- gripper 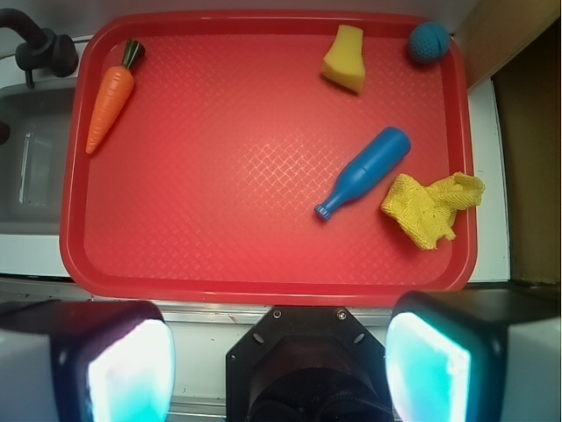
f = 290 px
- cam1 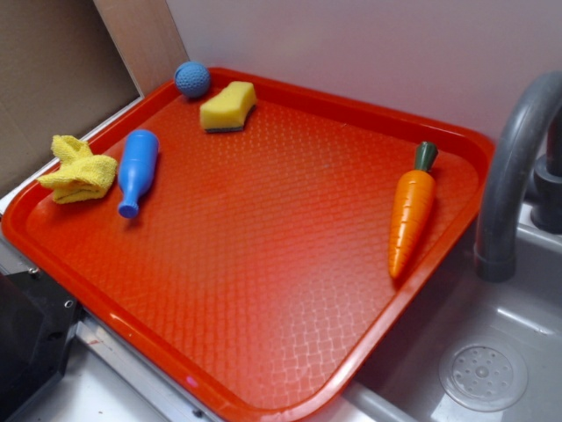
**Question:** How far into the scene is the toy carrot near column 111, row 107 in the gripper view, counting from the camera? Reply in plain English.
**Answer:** 31.3 centimeters from the camera.

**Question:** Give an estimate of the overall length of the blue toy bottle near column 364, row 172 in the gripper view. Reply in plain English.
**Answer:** I make the blue toy bottle near column 364, row 172 in the gripper view about 11.6 centimeters.

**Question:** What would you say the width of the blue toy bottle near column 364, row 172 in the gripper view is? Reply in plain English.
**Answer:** Around 3.2 centimeters, I'd say.

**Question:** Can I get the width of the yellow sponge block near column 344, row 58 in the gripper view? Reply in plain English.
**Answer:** Around 3.9 centimeters, I'd say.

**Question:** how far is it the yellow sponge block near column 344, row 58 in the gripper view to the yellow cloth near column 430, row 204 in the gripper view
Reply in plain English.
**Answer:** roughly 17.0 centimeters

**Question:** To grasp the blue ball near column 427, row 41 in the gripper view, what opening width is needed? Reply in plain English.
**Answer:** Best guess: 4.1 centimeters.

